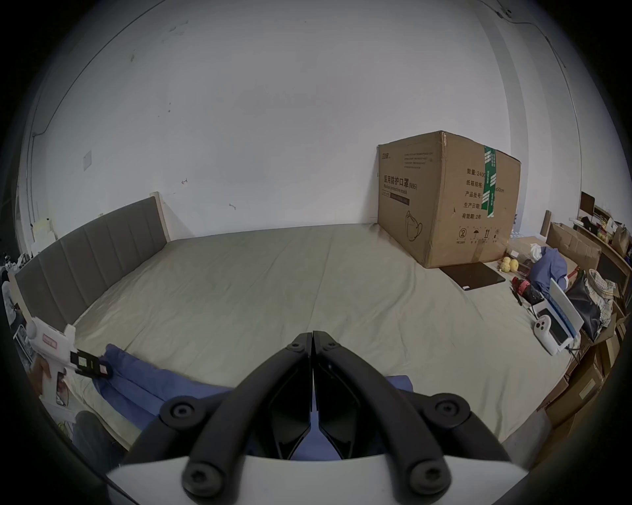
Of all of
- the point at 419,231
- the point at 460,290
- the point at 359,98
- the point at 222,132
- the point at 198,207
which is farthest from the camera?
the point at 198,207

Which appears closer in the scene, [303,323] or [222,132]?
[303,323]

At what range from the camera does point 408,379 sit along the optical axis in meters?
0.270

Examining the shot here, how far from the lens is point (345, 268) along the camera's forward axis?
663 mm

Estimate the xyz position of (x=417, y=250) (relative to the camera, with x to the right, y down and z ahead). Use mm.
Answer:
(414, -11, 692)

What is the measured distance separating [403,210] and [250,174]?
2.853 ft

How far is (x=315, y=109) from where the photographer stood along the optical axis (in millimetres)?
862

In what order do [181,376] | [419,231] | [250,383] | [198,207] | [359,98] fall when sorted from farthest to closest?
[198,207]
[359,98]
[419,231]
[181,376]
[250,383]

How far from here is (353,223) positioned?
1.178m

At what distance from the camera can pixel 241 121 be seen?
86.8 centimetres

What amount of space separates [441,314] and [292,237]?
77.5 centimetres

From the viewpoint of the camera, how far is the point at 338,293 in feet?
1.749

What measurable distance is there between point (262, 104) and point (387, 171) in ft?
2.682

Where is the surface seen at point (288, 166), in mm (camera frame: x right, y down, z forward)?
(-160, -504, 1013)

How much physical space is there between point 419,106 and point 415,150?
0.618 m

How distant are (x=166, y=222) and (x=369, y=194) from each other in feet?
4.777

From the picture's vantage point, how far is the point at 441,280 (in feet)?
1.807

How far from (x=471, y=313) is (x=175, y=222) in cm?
166.5

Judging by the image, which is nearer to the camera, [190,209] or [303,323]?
[303,323]

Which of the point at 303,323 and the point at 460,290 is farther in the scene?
the point at 460,290

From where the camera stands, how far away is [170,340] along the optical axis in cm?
35.6

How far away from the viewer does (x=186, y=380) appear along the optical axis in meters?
0.262

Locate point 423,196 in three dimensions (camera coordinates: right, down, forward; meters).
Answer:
(0.406, -0.213, 0.614)
